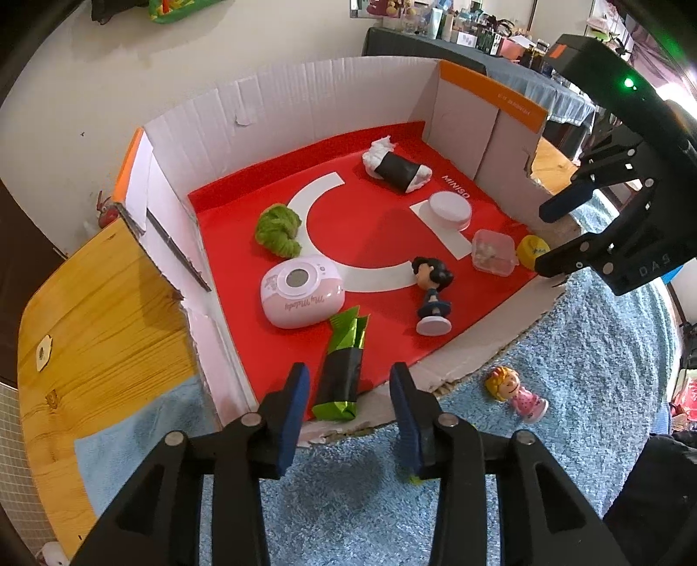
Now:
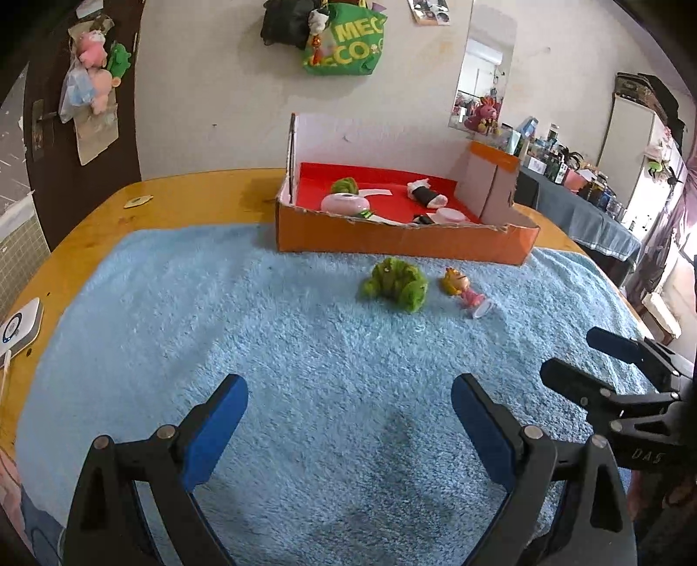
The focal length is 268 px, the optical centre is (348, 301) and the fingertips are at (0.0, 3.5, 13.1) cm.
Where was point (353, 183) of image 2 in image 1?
[290, 219]
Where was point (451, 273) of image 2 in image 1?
[500, 383]
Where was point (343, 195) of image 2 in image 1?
[290, 270]
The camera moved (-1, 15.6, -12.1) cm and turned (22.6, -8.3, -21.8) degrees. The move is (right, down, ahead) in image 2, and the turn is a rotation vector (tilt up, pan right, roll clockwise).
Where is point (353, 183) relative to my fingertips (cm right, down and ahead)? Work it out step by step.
In image 1: (290, 219)
Lens distortion: small
Without the rotation = (290, 219) rotated by (-22.6, 8.3, 21.8) degrees = (344, 318)
Parallax in y = 318 - 183 = 135 px
Pixels from centre = 318 - 301 = 17 px
Depth = (focal length * move down - pixels from centre * move ahead) / parallax = (268 * 15.6 - 17 * (-12.1)) / 135 = (4180.8 - (-205.7)) / 135 = 4386.5 / 135 = 32.5 cm
Right of the camera ≈ 0.6 cm
Down from the camera ≈ -15.3 cm
Offset = (right, down, depth) - fingertips = (0.6, -15.3, 32.5) - (0.0, 3.5, 13.1) = (0.6, -18.8, 19.4) cm
Is that point where the fingertips would close? no
